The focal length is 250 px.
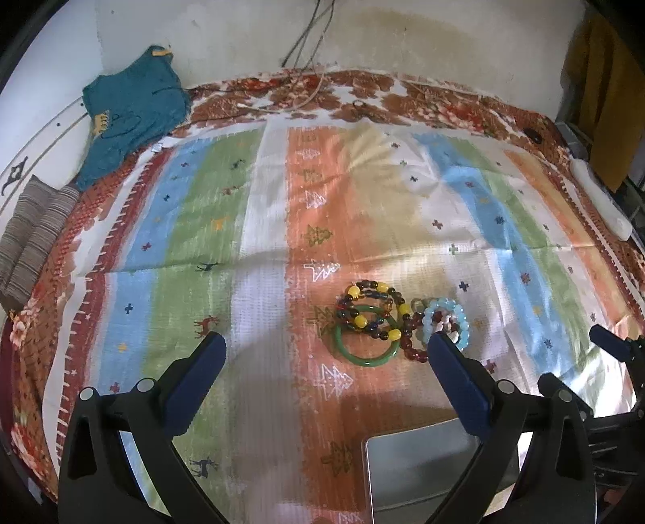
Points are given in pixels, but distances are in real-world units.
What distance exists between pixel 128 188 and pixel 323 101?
569 mm

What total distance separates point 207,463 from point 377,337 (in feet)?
0.734

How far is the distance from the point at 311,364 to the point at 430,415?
14.1cm

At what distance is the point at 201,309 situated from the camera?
10.24 inches

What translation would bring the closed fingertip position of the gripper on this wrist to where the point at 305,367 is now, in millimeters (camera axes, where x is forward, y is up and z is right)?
(103, -67, -21)

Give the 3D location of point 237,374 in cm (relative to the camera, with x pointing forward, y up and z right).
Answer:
(22.2, -11.0, -9.0)

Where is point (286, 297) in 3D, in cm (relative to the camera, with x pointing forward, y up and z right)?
(27.5, -3.5, -4.6)

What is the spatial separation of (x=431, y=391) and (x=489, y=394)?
0.652 ft

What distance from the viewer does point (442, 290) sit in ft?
0.970

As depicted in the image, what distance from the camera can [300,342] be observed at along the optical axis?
0.249 metres

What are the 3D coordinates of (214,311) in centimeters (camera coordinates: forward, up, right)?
(25.9, -5.2, -12.8)

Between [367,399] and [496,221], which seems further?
[496,221]

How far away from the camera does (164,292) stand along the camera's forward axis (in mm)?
270

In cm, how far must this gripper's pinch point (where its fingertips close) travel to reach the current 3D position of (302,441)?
14.2

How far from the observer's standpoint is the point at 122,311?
25.0 cm

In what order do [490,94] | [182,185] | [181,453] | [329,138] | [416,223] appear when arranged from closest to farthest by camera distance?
1. [181,453]
2. [416,223]
3. [182,185]
4. [329,138]
5. [490,94]

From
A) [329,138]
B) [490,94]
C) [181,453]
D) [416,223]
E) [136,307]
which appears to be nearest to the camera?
[181,453]

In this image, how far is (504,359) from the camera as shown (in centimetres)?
23.5

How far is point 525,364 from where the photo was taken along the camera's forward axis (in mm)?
228

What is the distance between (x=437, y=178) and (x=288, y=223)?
30.4 cm

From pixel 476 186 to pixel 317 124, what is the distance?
0.392m

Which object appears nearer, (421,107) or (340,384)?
(340,384)

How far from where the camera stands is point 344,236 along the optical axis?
13.27 inches

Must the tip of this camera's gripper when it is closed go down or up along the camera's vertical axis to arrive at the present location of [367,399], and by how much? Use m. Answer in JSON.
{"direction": "down", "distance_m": 0.100}

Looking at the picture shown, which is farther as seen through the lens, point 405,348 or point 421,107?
point 421,107

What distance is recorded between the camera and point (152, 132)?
0.506 metres

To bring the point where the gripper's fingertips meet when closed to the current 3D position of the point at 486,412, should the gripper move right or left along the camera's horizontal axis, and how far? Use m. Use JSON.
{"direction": "right", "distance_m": 0.050}
